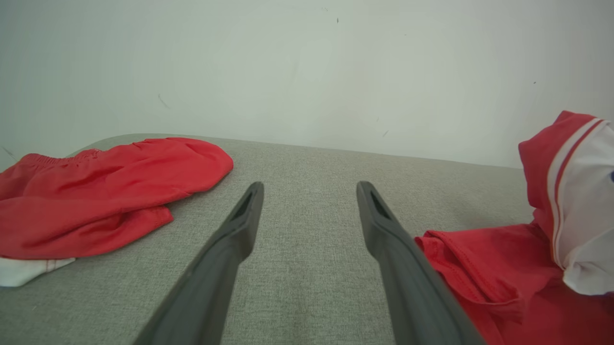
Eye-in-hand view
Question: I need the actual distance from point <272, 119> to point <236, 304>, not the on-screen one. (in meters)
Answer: Approximately 0.488 meters

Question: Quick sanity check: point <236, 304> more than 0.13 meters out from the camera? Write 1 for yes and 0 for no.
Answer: 1

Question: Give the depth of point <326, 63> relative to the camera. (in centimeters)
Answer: Approximately 52.9 centimeters

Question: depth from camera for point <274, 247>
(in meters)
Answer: Approximately 0.217 meters

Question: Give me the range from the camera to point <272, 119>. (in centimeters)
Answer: Approximately 58.5 centimeters

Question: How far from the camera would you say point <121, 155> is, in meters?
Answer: Approximately 0.275 meters

